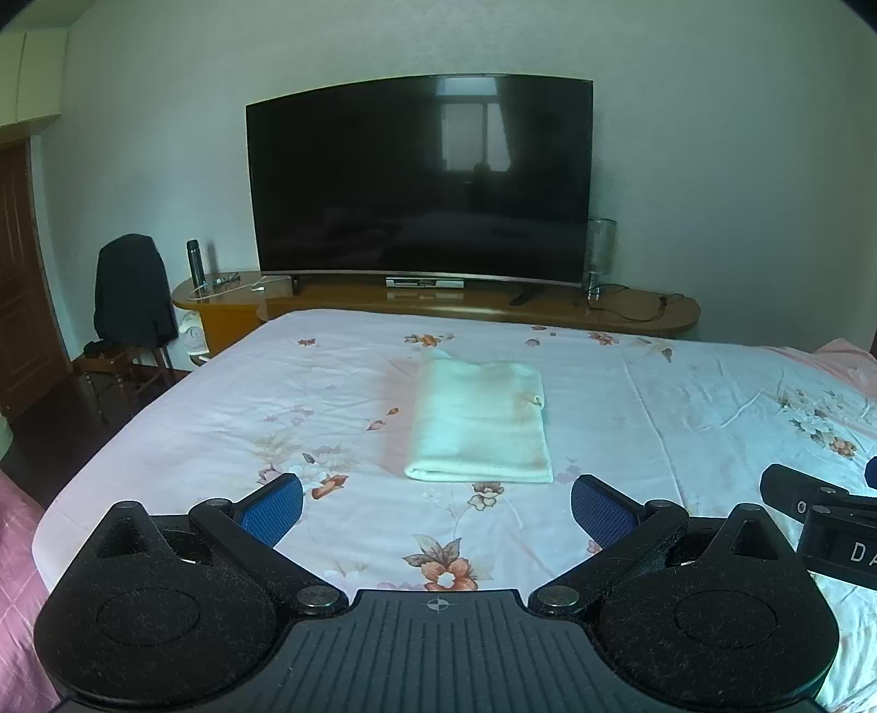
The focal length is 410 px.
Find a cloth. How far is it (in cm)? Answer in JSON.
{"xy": [480, 420], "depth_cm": 60.6}
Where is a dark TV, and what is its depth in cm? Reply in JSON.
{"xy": [420, 187], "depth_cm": 121.4}
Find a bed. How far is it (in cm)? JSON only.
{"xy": [685, 401], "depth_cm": 64.9}
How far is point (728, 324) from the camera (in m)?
1.423
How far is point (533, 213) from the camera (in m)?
1.188
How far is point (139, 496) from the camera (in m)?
0.447
